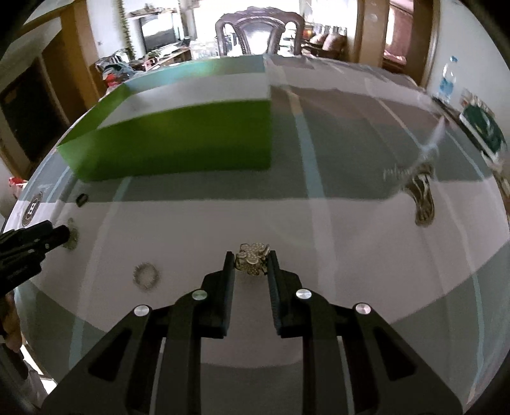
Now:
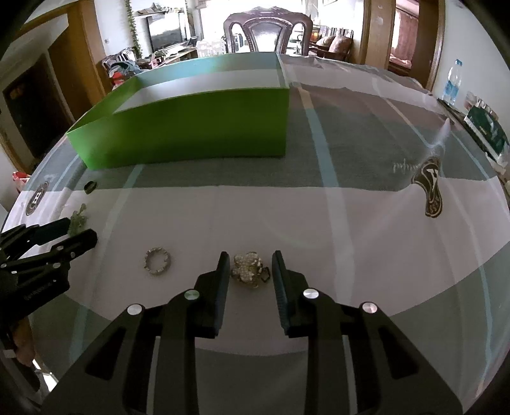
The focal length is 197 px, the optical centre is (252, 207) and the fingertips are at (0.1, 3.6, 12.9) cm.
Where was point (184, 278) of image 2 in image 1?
[173, 292]
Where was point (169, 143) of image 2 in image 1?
[154, 157]
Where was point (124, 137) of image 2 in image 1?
[112, 150]
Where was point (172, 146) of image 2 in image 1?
[157, 160]
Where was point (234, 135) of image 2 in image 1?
[218, 148]
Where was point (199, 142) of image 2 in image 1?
[183, 155]
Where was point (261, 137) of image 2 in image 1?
[245, 150]
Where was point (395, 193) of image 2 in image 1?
[383, 203]
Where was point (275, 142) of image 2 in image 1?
[260, 154]
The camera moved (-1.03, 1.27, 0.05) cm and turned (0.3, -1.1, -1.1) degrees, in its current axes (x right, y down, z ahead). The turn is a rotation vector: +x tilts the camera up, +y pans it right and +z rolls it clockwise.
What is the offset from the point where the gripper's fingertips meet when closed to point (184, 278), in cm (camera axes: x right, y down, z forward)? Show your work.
Same point in image 1: (173, 292)
Lens distortion: too large to triangulate
Estimated depth ≈ 12.6 cm
Right of the camera ≈ -4.7 cm
Down from the camera ≈ 5.0 cm
Offset = (right, down, depth) - fingertips = (-4.7, 5.0, 12.6) - (0.1, 3.6, 12.9) = (-4.8, 1.4, -0.3) cm
Between the fingers? maybe
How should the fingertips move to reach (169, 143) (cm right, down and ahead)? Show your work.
Same point in image 1: (154, 157)
Lens distortion: noticeable, but triangulation still works here
Corrected for the turn = (154, 157) rotated by (-0.3, 1.1, 1.1) degrees = (160, 157)
Shift in y = 157 - 143 = 14 px
Pixels from centre = 157 - 207 = -50 px
Depth = (focal length × move down - pixels from centre × move ahead) / shift = (197 × 1.27 - (-50) × 0.05) / 14 = (250.19 - (-2.5)) / 14 = 252.69 / 14 = 18.0 cm
Right of the camera ≈ -8.4 cm
Down from the camera ≈ -6.5 cm
Offset = (right, down, depth) - fingertips = (-8.4, -6.5, 18.0) - (0.1, 3.6, 12.9) = (-8.5, -10.1, 5.1) cm
Between the fingers? no
